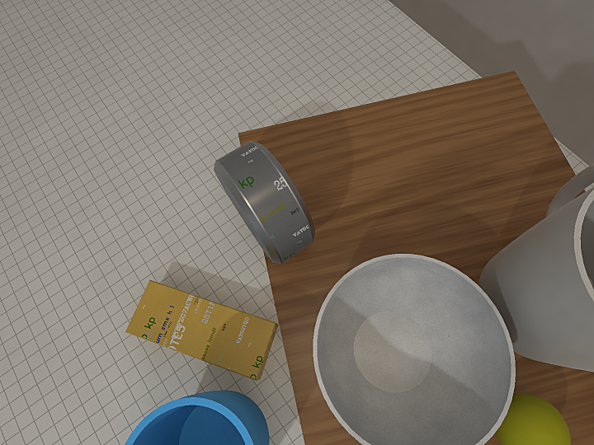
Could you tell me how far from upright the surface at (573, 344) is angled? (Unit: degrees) Approximately 2°.
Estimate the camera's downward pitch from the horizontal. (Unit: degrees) Approximately 70°.
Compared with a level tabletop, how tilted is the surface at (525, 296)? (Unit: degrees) Approximately 87°.
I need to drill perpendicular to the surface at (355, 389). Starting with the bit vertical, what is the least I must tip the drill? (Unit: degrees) Approximately 43°.
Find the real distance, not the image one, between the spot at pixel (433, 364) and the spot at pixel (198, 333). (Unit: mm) Approximately 166 mm.
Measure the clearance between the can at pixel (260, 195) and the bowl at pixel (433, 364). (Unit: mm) Approximately 33 mm.
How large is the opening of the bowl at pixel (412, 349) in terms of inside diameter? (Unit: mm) Approximately 109 mm.
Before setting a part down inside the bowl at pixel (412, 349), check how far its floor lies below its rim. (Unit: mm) Approximately 53 mm.
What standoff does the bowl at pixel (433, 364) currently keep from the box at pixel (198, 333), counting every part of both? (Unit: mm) Approximately 33 mm.
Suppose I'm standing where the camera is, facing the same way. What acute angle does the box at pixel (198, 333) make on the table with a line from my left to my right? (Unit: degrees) Approximately 18°.
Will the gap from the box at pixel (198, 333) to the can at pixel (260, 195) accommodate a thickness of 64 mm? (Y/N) N.
